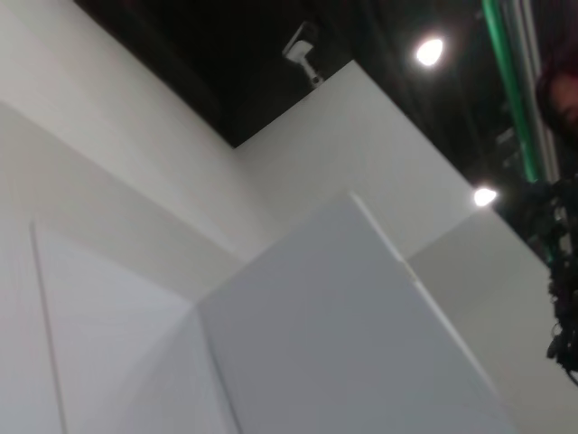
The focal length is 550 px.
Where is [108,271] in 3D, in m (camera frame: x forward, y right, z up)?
(0.901, -0.284, -0.084)

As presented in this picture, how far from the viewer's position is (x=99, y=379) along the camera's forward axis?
707mm

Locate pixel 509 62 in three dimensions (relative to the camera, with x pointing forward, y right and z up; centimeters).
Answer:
(400.4, 163.3, 113.4)

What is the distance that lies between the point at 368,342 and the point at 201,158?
132.1 centimetres

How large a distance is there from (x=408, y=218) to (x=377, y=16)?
259.5 cm

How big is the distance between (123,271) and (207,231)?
59.7 centimetres

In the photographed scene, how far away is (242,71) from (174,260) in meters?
1.67

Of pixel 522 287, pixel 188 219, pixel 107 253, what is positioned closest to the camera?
pixel 107 253

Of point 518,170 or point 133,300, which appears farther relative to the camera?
point 518,170

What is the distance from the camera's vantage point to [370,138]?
2497mm

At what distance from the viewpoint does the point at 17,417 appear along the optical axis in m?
0.56

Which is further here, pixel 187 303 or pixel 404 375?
pixel 187 303

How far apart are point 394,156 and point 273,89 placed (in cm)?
75.2

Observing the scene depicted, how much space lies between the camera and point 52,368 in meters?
0.64

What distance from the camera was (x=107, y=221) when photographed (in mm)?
1017

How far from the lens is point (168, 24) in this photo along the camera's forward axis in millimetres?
2359

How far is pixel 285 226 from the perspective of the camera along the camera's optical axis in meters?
2.49

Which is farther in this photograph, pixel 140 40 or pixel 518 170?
pixel 518 170

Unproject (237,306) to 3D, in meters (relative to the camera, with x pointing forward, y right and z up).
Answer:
(1.053, -0.088, -0.167)

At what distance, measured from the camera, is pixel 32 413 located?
0.58 meters

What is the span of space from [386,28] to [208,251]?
350.3 centimetres

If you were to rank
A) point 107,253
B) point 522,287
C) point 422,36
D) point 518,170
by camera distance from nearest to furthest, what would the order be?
point 107,253 < point 522,287 < point 422,36 < point 518,170

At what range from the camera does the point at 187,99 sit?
250.4 centimetres
